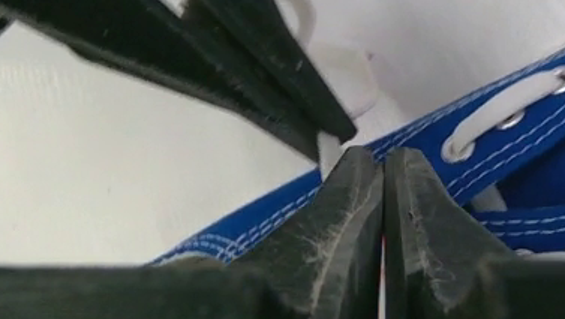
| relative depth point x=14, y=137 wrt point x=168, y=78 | 24.3 centimetres |
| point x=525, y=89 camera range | 16.6 centimetres |
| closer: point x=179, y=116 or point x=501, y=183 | Point x=501, y=183 |
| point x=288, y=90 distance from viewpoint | 15.4 centimetres |
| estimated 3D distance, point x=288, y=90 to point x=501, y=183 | 6.3 centimetres |
